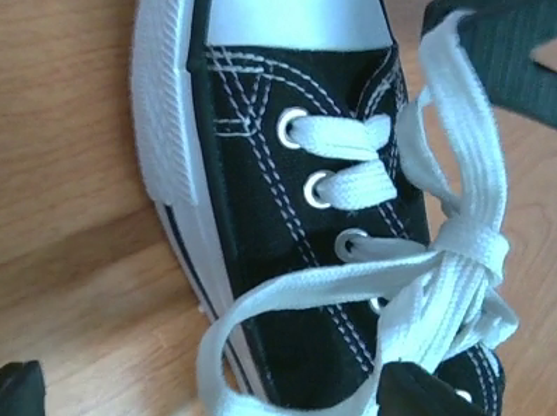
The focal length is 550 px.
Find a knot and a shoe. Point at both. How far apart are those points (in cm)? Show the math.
Knot: pixel (463, 237), depth ≈ 12.8 cm
Shoe: pixel (286, 160), depth ≈ 12.8 cm
Gap across the image ≈ 4.5 cm
Depth gap = 12.8 - 12.8 = 0.0 cm
Straight-line distance = sqrt(gap across the image^2 + depth gap^2) = sqrt(4.5^2 + 0.0^2) = 4.5 cm
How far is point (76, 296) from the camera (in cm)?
13.4
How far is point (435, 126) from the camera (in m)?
0.227
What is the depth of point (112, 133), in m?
0.143
